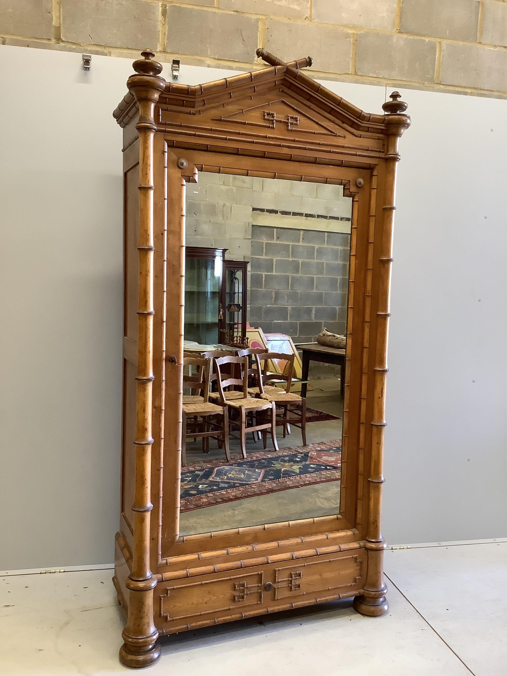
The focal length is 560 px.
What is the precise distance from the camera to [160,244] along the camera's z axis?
2.00m

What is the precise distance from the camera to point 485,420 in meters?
3.04

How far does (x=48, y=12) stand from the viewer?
256cm

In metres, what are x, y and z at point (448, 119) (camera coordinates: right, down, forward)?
(0.99, -1.11, 2.85)

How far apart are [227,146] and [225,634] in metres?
1.87

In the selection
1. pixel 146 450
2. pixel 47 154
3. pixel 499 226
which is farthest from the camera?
pixel 499 226

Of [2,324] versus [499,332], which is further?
[499,332]

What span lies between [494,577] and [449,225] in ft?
5.74

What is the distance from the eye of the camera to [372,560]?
92.7 inches

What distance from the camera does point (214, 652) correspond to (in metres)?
2.10

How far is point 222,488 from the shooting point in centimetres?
217

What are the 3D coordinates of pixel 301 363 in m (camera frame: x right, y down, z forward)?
(0.19, 0.10, 2.25)

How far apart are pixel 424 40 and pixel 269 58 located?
1434 mm

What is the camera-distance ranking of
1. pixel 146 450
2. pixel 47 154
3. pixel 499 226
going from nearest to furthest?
pixel 146 450
pixel 47 154
pixel 499 226

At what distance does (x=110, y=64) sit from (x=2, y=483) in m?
1.91

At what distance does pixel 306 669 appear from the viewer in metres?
2.01

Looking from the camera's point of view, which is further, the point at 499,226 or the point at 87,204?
the point at 499,226

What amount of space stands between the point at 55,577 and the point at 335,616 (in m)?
1.26

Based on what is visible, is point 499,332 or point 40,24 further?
point 499,332

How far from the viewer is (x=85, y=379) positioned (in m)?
2.56

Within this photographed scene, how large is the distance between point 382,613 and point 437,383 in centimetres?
117

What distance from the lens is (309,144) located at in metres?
2.13

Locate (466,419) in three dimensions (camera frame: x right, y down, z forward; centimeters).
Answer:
(114, 44, 302)
